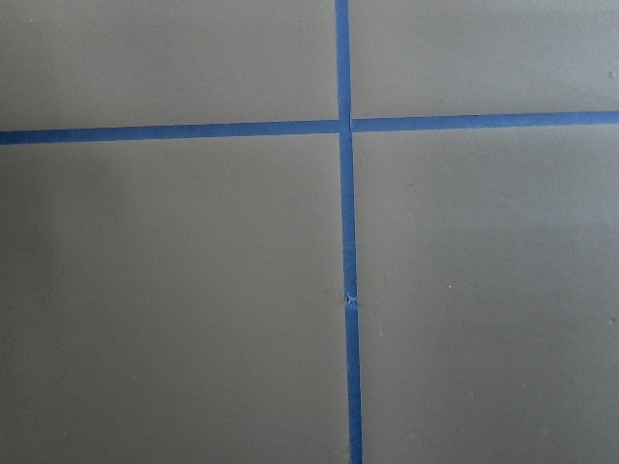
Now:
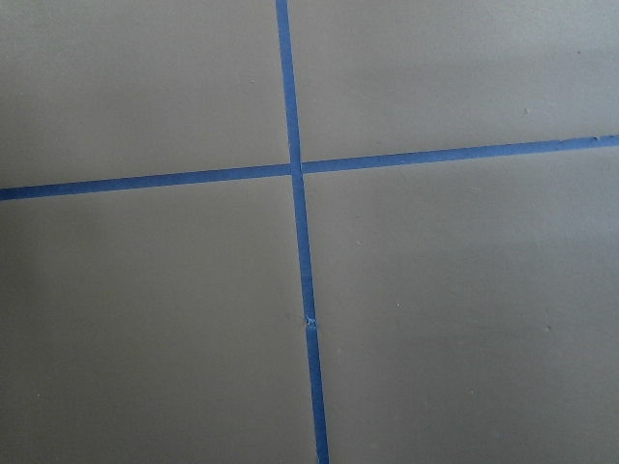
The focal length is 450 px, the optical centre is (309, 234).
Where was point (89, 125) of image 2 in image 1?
[108, 62]
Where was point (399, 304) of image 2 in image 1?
[451, 286]
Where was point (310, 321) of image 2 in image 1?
[351, 299]
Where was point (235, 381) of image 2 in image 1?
[264, 360]
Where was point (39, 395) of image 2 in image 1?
[46, 365]
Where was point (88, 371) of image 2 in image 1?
[101, 342]
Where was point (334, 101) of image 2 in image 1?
[393, 50]
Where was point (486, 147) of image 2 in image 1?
[562, 113]
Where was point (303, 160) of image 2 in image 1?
[353, 117]
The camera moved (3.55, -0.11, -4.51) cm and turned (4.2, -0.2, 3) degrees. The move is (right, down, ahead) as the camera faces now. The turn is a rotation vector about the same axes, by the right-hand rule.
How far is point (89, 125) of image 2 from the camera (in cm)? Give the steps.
In image 1: (108, 62)
Lens distortion: small
Corrected for the turn = (108, 62) rotated by (-4.2, 0.2, -3) degrees = (107, 109)
Shift in x = 107 - 89 = 18 px
Pixels from centre = 107 - 309 = -202 px
Depth = (focal length * move right - pixels from centre * move ahead) / shift = (450 * 3.55 - (-202) * (-4.51)) / 18 = (1597.5 - 911.02) / 18 = 686.48 / 18 = 38.1 cm
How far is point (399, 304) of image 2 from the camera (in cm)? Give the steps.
In image 1: (451, 286)
Lens distortion: small
Corrected for the turn = (451, 286) rotated by (-4.2, 0.2, -3) degrees = (458, 312)
Shift in x = 458 - 399 = 59 px
Pixels from centre = 458 - 309 = 149 px
Depth = (focal length * move right - pixels from centre * move ahead) / shift = (450 * 3.55 - 149 * (-4.51)) / 59 = (1597.5 - (-671.99)) / 59 = 2269.49 / 59 = 38.5 cm
